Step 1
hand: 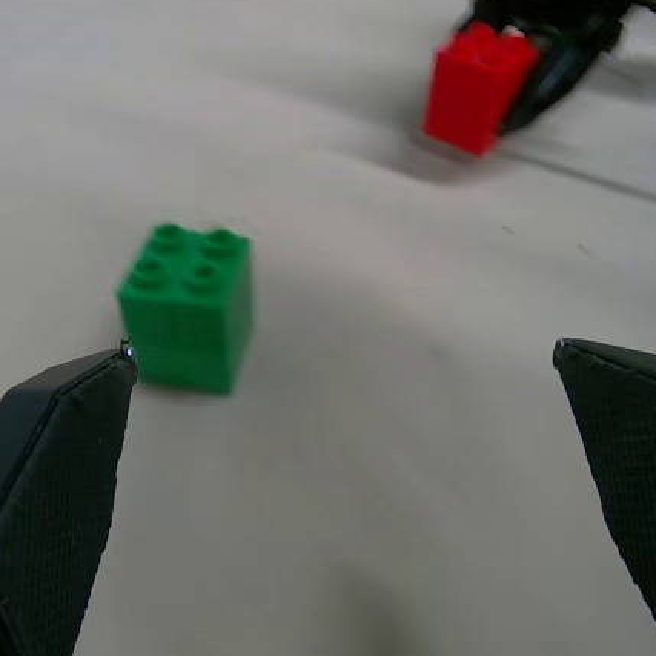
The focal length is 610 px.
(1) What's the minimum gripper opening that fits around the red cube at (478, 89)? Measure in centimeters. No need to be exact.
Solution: 4
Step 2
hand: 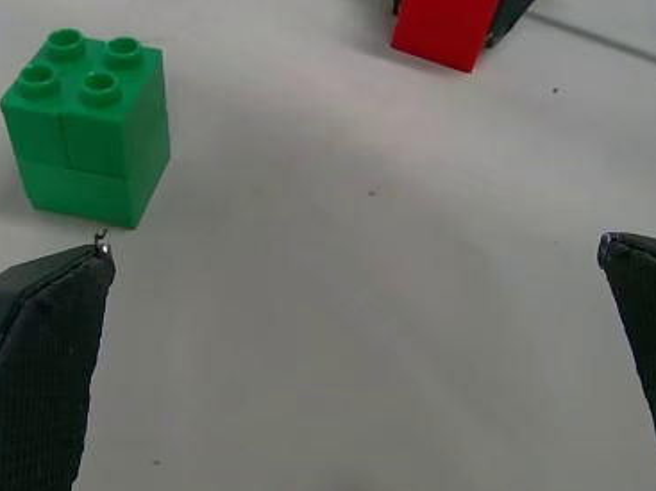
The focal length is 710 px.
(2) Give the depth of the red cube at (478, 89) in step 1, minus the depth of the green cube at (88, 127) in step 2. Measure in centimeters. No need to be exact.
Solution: 8
